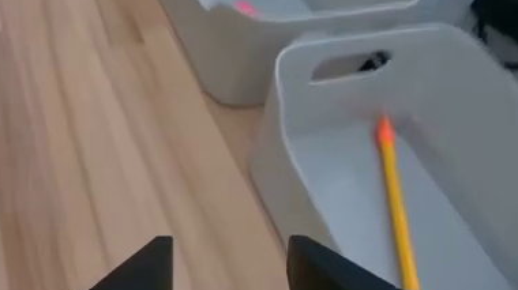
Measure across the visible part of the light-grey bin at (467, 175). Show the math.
Real size ≈ 12.5 cm
Endpoints: (421, 278), (512, 77)
Apparent size = sqrt((512 - 421)^2 + (278 - 77)^2) = 221 px
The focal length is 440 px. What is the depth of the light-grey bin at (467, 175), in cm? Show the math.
Distance = focal length * real size / apparent size = 440 * 12.5 / 221 = 24.9 cm
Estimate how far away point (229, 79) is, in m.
0.286
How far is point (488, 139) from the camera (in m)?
0.260
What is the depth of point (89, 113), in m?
0.286
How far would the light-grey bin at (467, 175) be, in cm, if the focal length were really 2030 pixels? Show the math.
Distance = focal length * real size / apparent size = 2030 * 12.5 / 221 = 114.8 cm
